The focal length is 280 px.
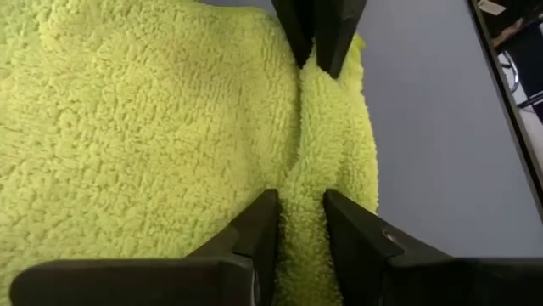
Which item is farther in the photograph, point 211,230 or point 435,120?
point 435,120

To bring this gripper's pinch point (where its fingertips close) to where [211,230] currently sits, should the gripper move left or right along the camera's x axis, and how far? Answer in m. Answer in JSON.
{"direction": "left", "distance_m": 0.032}

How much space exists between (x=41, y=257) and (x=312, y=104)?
10.4 centimetres

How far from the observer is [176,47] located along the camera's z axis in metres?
0.110

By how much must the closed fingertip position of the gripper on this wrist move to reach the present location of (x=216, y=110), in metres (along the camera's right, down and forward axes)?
(-0.033, -0.037, 0.001)

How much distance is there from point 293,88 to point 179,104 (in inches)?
1.99

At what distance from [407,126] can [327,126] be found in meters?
0.046

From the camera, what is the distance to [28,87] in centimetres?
8.4

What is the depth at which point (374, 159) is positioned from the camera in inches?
4.54

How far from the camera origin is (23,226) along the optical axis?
7.4cm

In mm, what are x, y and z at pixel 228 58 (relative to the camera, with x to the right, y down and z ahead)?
(-20, -42, 119)

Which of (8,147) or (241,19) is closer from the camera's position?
(8,147)

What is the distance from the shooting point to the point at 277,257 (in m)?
0.096

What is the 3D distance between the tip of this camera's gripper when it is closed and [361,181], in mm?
26

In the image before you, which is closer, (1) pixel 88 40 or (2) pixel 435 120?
(1) pixel 88 40

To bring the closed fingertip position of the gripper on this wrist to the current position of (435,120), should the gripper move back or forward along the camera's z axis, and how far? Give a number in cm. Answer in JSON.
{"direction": "forward", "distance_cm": 3.1}

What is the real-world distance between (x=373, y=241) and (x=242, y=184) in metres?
0.056

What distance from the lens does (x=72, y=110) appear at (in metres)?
0.087

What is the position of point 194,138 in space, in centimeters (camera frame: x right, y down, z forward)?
(-3.0, -0.6, 10.3)

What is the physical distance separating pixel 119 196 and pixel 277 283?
0.060 m

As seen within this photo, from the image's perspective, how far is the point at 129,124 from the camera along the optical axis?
0.094 m

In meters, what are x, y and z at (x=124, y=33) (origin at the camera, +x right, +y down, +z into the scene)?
(-0.056, -0.046, 0.103)

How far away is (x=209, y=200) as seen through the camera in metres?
0.099

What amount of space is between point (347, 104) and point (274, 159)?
0.132 feet

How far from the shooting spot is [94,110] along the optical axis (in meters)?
0.090
